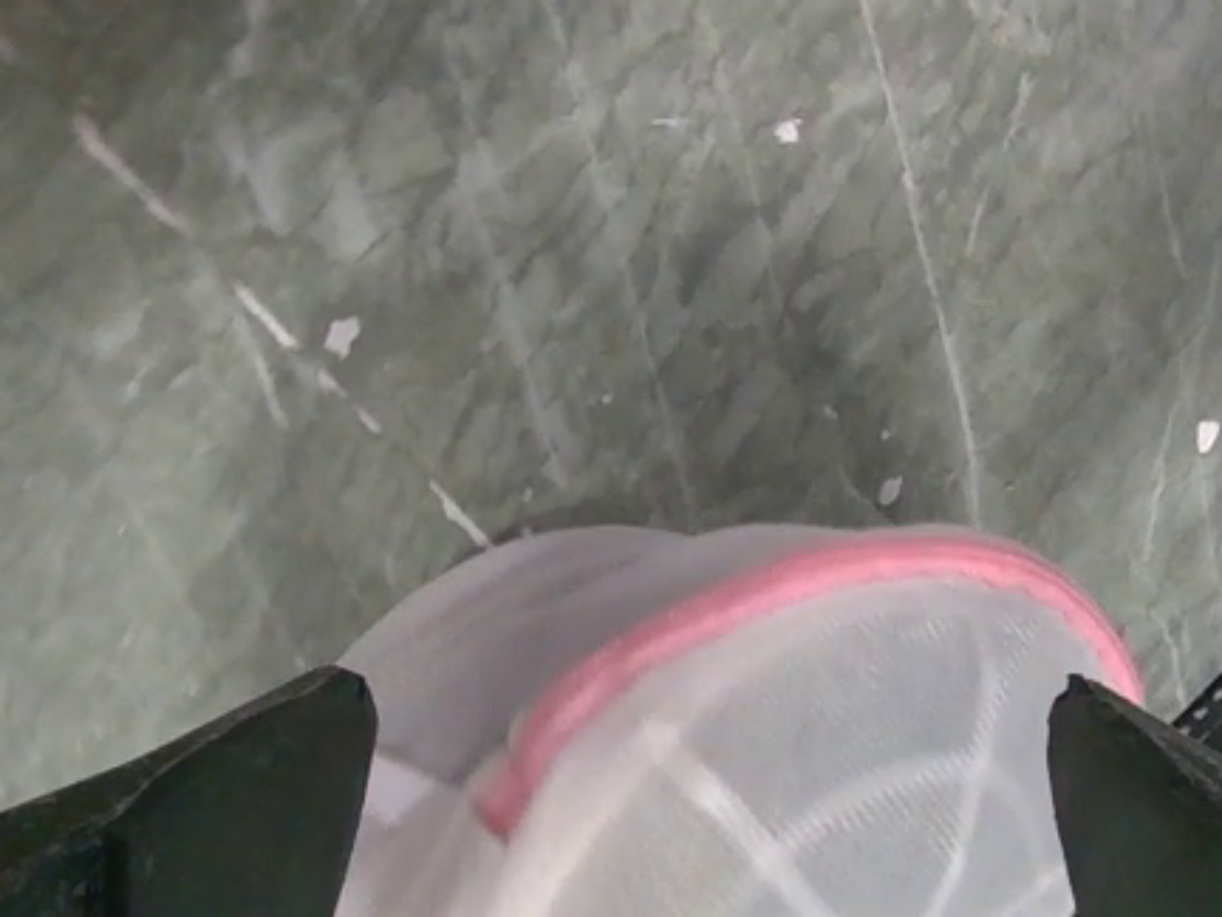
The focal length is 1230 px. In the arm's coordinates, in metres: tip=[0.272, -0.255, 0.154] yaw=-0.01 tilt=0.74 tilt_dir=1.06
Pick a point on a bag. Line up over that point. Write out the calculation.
Bag: at (711, 870)
Going straight down, the gripper lands at: (472, 477)
Offset right in the image ≈ 0.009 m
Offset up in the image ≈ -0.037 m
Image right, in the arm's axes = (cos(yaw), sin(yaw)) = (cos(-0.01), sin(-0.01)) = (1.000, -0.010)
Image up, in the arm's axes = (-sin(yaw), cos(yaw)) = (0.010, 1.000)
Move = offset right × image right + offset up × image up = 0.009 × (1.000, -0.010) + (-0.037) × (0.010, 1.000) = (0.009, -0.037) m
Goal = tip + move = (0.272, -0.255) + (0.009, -0.037) = (0.281, -0.292) m
Length of the move = √(0.009² + (-0.037)²) = 0.038 m
Lined up to begin with (within 0.02 m)? 0.038 ≥ 0.02, so no
